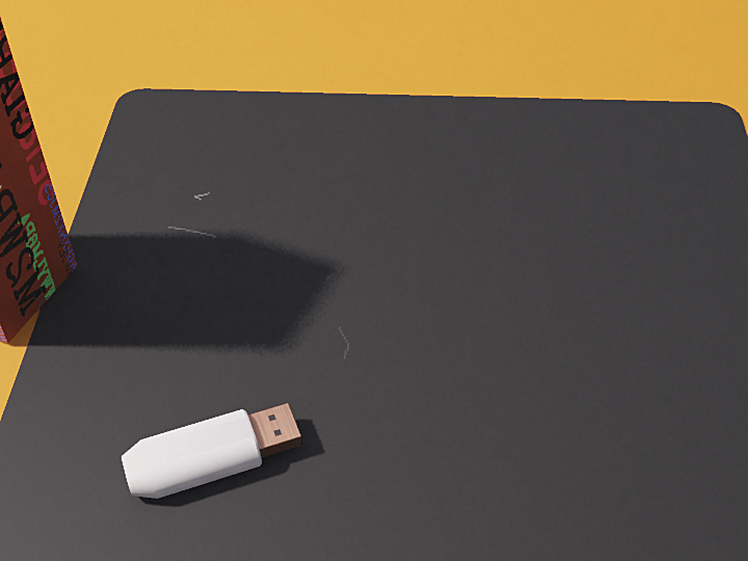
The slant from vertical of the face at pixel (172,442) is 88°.
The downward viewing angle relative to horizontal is 47°.
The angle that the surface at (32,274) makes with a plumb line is 0°.
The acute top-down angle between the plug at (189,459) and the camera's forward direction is 70°.
